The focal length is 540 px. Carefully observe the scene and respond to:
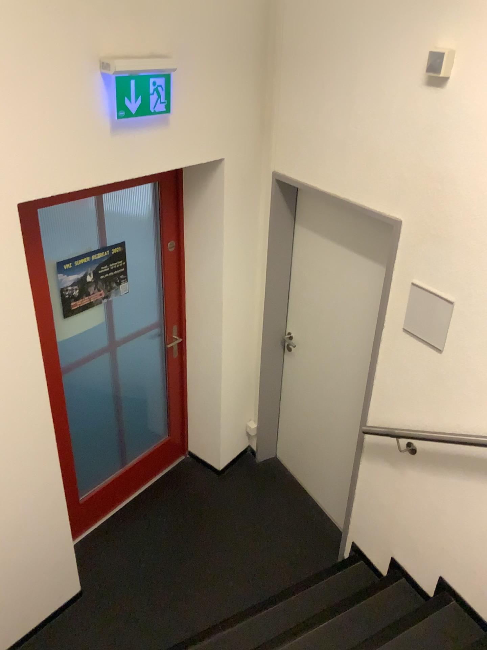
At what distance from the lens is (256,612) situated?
2680 millimetres

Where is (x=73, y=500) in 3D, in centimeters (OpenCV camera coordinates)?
(-96, 103, 306)

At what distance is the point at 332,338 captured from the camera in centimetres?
302

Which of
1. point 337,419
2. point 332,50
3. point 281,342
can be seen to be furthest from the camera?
point 281,342

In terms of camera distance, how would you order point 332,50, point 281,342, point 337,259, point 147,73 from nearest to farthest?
point 147,73
point 332,50
point 337,259
point 281,342

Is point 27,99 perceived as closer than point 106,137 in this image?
Yes

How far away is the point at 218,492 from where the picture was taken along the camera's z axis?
3.56 meters

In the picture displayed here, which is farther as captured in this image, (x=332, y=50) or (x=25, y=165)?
(x=332, y=50)

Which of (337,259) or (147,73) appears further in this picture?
(337,259)

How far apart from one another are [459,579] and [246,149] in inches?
88.9

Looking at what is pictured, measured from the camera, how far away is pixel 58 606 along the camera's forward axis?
2760 mm

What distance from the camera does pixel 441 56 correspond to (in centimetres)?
185

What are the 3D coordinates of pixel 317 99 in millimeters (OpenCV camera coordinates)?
(341, -999, 2469)

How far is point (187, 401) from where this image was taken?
3605mm

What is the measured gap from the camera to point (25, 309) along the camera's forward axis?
2070mm

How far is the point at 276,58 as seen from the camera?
2.65 metres

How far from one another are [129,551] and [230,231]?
192 centimetres

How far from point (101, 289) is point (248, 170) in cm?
101

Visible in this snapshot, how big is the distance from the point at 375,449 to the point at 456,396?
657 millimetres

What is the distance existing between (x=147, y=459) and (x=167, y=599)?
99cm

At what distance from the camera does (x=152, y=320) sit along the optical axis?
4184mm

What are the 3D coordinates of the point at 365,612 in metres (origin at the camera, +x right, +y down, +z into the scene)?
(0.56, 1.34, 2.46)

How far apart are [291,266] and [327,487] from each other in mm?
1378
